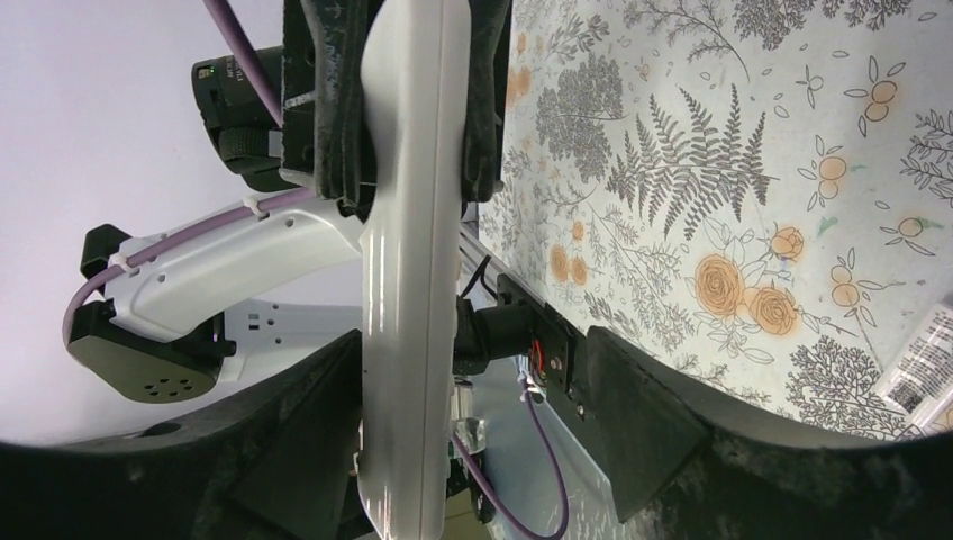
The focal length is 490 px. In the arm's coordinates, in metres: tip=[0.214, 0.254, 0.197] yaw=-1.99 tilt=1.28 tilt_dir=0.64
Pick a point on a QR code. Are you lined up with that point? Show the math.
QR code: at (905, 396)
Where the gripper would land if lowered straight down: (906, 261)
Gap right in the picture ~ 0.018 m
Gap up in the picture ~ -0.057 m
Picture right, in the arm's axes = (cos(yaw), sin(yaw)) = (cos(-1.99), sin(-1.99)) = (-0.407, -0.913)
Picture up, in the arm's axes = (-sin(yaw), cos(yaw)) = (0.913, -0.407)
Move = gap right * picture right + gap up * picture up = 0.018 * (-0.407, -0.913) + (-0.057) * (0.913, -0.407) = (-0.059, 0.007) m
Target = tip + move = (0.214, 0.254) + (-0.059, 0.007) = (0.155, 0.261) m
Length of the move = sqrt((-0.059)**2 + 0.007**2) = 0.059 m
Lined up (within 0.02 m)? 0.059 >= 0.02, so no
